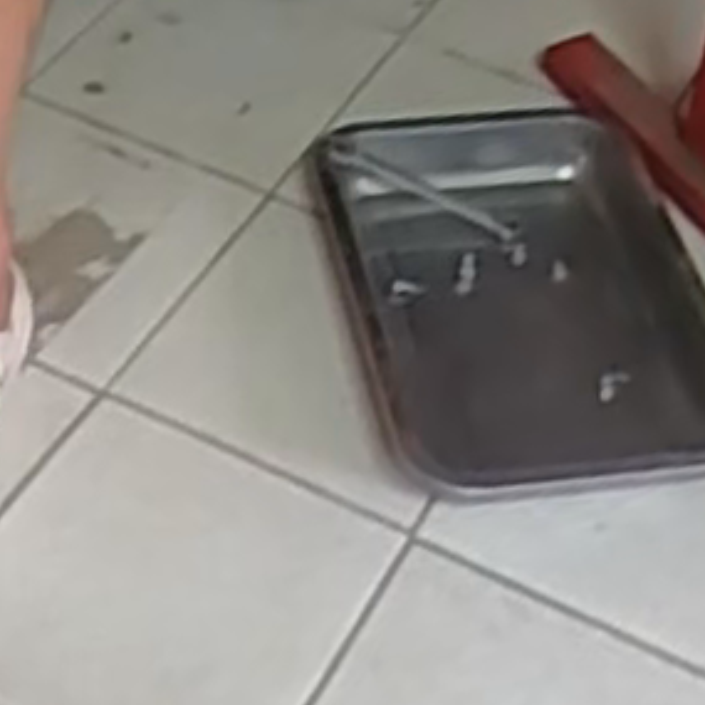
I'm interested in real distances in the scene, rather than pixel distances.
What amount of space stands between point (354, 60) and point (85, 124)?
188 mm

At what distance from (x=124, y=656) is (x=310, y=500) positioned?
134mm

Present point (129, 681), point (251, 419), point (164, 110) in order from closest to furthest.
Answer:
1. point (129, 681)
2. point (251, 419)
3. point (164, 110)

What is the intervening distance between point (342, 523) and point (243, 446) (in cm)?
7.8

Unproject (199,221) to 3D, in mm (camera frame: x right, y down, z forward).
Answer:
(-95, -81, 1106)

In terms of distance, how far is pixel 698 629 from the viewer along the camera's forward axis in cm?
93.0

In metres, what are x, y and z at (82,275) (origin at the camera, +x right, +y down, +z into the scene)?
(-0.162, -0.046, 1.077)

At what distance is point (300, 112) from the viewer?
115.4 centimetres

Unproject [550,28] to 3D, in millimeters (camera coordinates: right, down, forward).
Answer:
(140, -227, 1249)

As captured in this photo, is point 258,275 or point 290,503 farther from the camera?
point 258,275

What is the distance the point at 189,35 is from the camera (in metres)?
1.222

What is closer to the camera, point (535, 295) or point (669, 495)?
point (669, 495)

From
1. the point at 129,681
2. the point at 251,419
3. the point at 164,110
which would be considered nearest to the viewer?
the point at 129,681

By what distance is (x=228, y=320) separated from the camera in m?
1.059

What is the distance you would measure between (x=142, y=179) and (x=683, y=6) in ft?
1.289

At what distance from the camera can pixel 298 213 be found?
111.8cm

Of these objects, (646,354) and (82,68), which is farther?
(82,68)

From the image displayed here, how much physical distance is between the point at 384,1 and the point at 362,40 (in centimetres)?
4.4

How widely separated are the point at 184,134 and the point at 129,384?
199 millimetres

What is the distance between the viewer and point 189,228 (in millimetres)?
1097

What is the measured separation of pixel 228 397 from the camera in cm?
102.4

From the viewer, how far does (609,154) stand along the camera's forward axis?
1.129m

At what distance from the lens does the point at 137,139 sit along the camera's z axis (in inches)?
45.23
